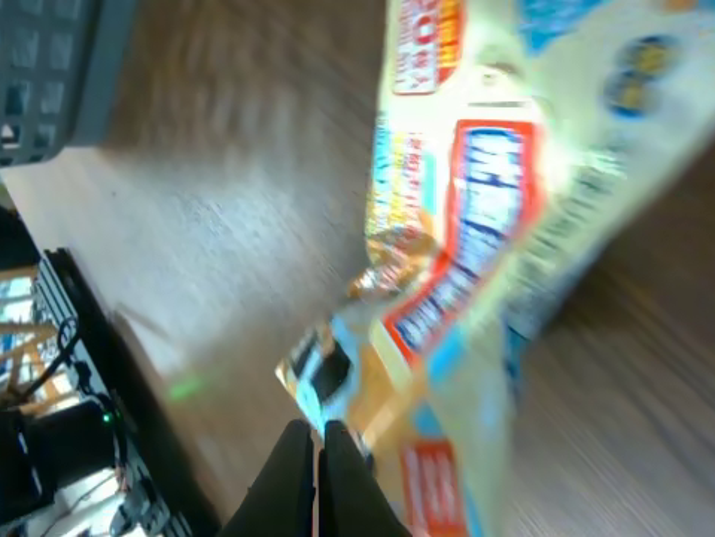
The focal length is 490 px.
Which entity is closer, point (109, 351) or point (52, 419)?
point (52, 419)

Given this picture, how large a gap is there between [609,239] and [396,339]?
0.084 metres

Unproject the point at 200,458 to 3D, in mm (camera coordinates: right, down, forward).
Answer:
(-129, 156, 386)

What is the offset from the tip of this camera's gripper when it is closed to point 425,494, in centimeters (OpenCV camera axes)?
(3.0, 3.6, 5.8)

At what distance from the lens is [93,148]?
41.3 cm

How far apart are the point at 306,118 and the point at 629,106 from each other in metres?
0.165

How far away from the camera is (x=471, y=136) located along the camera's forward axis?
6.28 inches

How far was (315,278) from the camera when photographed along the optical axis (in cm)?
27.1

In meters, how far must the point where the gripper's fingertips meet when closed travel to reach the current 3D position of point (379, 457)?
0.067

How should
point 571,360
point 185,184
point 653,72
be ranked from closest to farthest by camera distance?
point 653,72 < point 571,360 < point 185,184

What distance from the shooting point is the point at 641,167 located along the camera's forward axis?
0.131m

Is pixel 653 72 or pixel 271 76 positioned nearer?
pixel 653 72

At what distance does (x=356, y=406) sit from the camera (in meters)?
0.168

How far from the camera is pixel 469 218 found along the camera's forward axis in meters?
0.166

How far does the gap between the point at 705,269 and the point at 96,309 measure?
1.581ft

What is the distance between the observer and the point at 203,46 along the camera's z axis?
0.298 meters

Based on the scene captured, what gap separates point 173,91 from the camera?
0.325 meters

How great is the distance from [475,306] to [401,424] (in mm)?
45

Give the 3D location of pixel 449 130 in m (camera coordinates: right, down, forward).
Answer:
(0.031, -0.047, 0.167)

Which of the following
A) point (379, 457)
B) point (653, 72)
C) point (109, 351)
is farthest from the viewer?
point (109, 351)

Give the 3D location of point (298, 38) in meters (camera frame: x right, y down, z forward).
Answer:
(-0.031, -0.121, 0.251)

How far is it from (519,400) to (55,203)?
495 mm

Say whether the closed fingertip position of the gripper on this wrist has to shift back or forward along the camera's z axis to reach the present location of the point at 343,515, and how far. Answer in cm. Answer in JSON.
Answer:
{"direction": "back", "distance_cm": 3.5}

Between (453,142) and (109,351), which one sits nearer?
(453,142)

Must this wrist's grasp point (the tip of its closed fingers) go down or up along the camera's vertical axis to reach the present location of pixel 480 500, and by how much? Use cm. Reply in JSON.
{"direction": "down", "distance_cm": 3.9}

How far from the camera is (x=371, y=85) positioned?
22.9 centimetres
